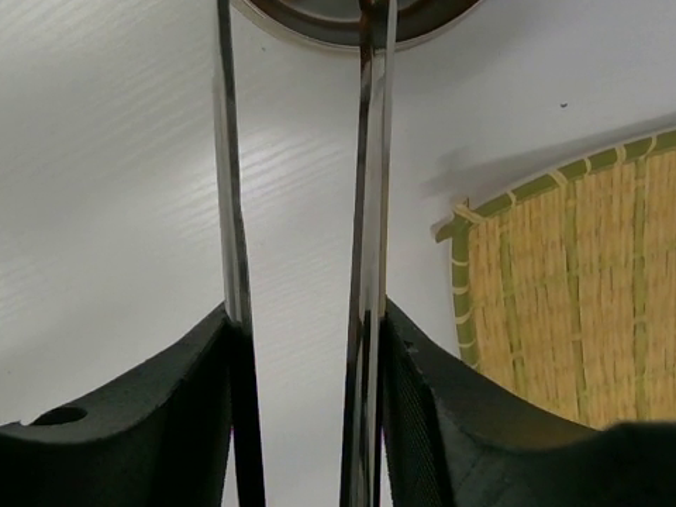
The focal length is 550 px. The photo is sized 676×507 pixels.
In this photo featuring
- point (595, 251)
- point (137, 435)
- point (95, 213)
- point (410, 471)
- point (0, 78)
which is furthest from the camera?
point (595, 251)

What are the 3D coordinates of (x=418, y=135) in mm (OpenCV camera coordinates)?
(36, -53, 246)

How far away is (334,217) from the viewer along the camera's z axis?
0.262 m

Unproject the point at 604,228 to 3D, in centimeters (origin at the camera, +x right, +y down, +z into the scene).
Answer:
(12.9, -1.2, 27.0)

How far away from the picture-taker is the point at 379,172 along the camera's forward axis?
25.3cm

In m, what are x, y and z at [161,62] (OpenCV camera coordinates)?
(-0.073, -0.079, 0.222)

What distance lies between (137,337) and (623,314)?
0.258 meters

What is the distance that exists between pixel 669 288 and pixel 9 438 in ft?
1.053

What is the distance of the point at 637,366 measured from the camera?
318 mm

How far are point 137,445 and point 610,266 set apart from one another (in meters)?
0.272

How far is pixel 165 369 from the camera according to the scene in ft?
0.313

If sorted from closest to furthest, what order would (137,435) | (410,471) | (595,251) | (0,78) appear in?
(137,435), (410,471), (0,78), (595,251)

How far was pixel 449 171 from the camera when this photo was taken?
256 mm

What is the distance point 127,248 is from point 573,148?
0.215 m

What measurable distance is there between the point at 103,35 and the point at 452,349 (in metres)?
0.228

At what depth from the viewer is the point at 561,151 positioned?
255 millimetres

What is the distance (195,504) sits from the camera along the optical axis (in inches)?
3.68

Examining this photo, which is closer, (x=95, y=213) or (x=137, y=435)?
(x=137, y=435)

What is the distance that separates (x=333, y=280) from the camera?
0.279 metres

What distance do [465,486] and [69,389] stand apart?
0.289 metres

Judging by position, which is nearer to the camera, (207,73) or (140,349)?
(207,73)

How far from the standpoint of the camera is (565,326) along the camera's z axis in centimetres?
29.9

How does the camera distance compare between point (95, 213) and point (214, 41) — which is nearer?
point (214, 41)
